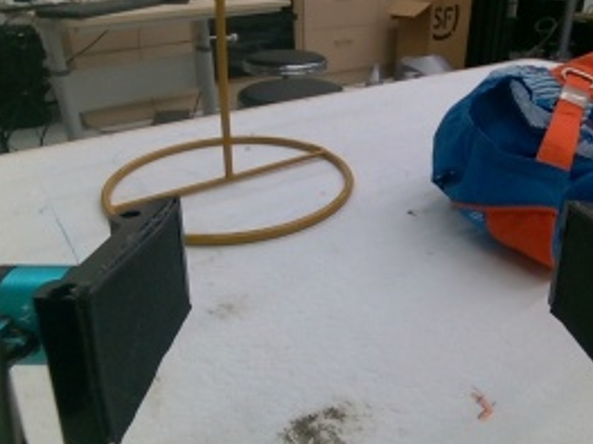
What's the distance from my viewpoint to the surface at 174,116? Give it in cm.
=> 247 cm.
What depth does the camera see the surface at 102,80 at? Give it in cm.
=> 176 cm.
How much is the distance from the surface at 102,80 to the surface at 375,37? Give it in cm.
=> Close to 194 cm.
